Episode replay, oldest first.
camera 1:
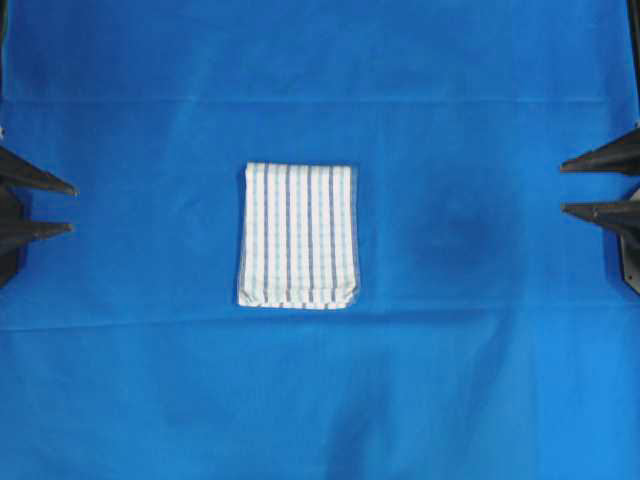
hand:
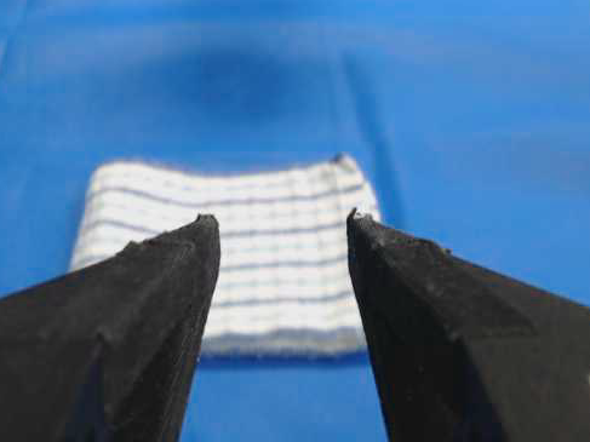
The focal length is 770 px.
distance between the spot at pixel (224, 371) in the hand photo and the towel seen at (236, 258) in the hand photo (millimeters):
71
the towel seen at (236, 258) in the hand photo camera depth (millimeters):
442
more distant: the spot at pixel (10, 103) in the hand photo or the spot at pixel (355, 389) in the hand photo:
spot at pixel (10, 103) in the hand photo
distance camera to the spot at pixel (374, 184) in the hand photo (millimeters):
504
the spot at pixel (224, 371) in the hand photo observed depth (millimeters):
399
